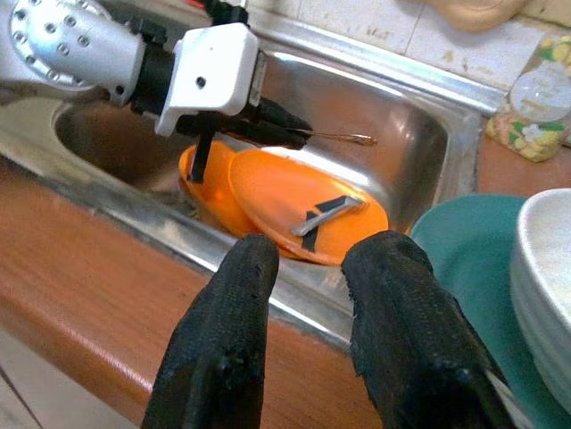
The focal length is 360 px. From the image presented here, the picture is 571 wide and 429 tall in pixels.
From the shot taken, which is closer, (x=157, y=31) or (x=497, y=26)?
(x=157, y=31)

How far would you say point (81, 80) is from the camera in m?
0.225

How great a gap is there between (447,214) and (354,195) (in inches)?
11.63

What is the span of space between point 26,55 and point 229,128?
127 millimetres

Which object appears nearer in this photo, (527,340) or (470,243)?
(527,340)

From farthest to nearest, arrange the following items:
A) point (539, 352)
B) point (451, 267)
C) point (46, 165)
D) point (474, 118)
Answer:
point (474, 118) > point (46, 165) > point (451, 267) > point (539, 352)

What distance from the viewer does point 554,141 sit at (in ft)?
1.316

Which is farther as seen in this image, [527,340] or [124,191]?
[124,191]

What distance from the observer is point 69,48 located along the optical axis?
0.212 metres

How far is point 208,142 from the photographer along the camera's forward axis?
27.4 centimetres

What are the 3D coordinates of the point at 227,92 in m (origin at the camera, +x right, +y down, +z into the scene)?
(-0.032, -0.065, 0.198)

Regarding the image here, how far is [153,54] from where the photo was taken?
9.25 inches

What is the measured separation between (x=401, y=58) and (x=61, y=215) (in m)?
0.517

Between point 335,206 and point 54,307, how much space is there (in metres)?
0.374

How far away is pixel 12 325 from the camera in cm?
17.7

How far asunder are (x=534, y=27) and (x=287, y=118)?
41.2 centimetres

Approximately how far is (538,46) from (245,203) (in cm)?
37.1

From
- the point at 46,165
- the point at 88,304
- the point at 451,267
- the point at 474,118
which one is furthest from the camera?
the point at 474,118

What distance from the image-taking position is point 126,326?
6.93 inches

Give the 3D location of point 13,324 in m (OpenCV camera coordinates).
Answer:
(-0.135, 0.057, 0.177)

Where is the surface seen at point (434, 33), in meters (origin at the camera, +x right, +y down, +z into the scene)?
(0.219, -0.259, 0.523)

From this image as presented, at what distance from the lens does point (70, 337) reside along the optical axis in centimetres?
16.8

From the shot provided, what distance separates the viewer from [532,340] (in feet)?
0.506
